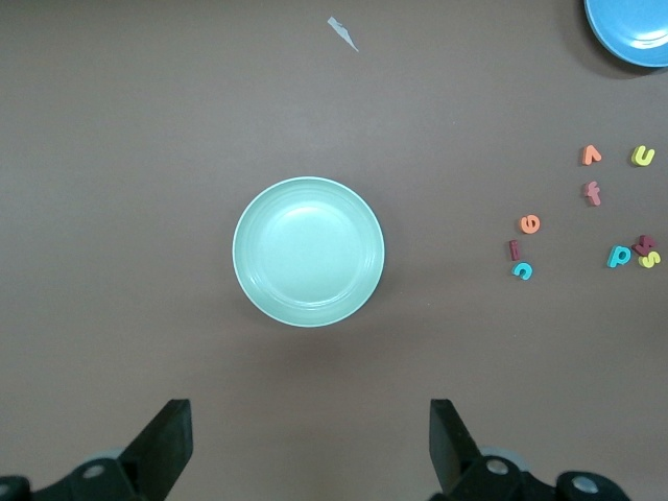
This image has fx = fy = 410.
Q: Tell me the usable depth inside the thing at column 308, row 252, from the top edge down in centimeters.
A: 2 cm
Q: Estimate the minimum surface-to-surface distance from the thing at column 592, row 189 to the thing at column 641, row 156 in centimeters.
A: 6 cm
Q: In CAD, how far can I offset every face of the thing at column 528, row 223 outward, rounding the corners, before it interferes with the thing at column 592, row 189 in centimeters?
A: 7 cm
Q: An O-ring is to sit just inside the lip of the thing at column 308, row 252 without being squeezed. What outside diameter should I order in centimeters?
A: 19 cm
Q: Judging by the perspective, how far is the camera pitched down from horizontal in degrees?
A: 83 degrees
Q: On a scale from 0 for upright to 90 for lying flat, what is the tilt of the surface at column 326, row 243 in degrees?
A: 88 degrees
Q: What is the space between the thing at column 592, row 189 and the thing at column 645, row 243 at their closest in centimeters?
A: 8 cm
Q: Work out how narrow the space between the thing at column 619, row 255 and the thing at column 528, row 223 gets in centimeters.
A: 11 cm
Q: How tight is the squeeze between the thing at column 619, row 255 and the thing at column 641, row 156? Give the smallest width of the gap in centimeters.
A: 11 cm
